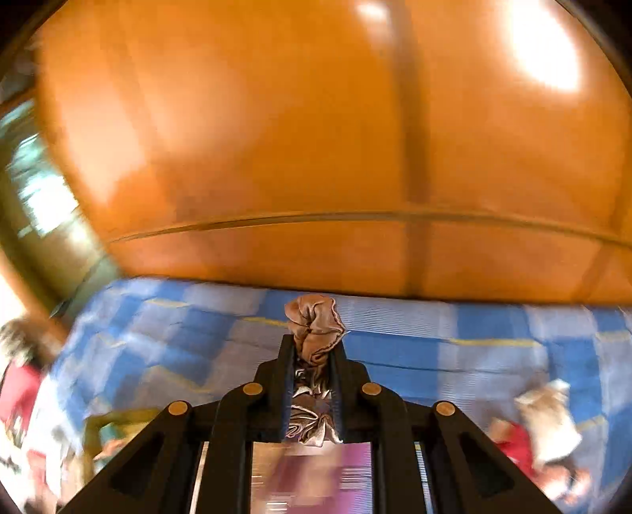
From the lens, the spot at [301, 253] is about 39.2 cm away.
From the lens, the spot at [257, 433] is about 5.9 cm away.
From the lens, the spot at [107, 280] is about 70.0 cm away.
From the lens, the spot at [370, 204] is about 30.1 cm away.
From the lens, the spot at [330, 179] is about 29.1 cm away.
